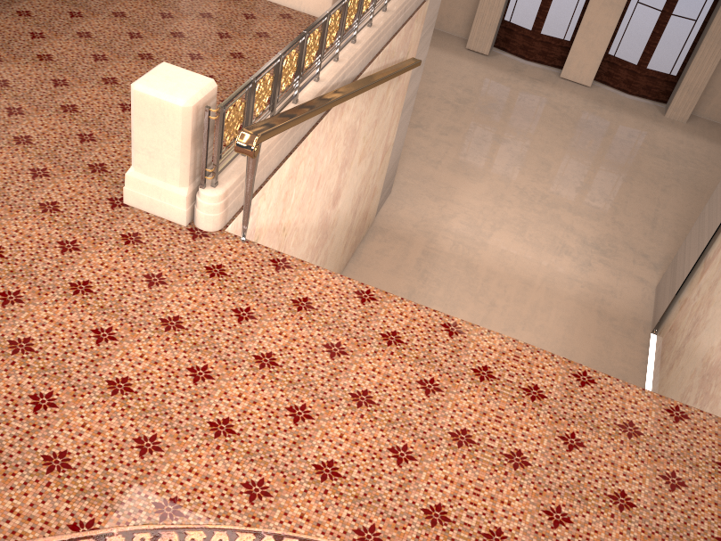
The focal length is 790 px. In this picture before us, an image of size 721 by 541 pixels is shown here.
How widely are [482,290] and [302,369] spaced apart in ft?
20.3

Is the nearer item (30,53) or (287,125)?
(287,125)

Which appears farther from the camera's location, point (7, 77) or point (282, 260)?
point (7, 77)

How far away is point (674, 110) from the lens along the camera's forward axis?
605 inches

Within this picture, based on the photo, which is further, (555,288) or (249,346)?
(555,288)

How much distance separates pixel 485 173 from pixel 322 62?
626 centimetres

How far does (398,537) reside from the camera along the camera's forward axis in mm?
3511

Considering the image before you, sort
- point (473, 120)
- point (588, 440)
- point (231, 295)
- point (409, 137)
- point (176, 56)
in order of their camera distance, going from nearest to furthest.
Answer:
point (588, 440) < point (231, 295) < point (176, 56) < point (409, 137) < point (473, 120)

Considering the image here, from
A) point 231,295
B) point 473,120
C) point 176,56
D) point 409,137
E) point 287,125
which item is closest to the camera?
point 231,295

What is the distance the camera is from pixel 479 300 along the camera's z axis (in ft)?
32.7

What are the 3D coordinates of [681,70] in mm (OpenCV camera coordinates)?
(5998, -3682, 15475)

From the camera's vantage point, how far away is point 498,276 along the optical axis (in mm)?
10445

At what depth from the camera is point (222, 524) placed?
3.39 metres

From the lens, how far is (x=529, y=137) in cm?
1372

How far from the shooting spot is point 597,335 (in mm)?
9883

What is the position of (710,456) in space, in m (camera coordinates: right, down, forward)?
(1.96, 1.04, 4.33)

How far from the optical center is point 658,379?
919cm

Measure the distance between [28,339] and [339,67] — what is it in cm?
362

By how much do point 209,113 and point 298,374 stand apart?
1605 millimetres

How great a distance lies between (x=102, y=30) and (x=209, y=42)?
888 millimetres

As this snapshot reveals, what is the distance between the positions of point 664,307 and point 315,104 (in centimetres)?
629

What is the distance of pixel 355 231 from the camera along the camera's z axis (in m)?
9.72

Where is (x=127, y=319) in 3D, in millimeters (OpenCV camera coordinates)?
(-1274, 267, 4279)
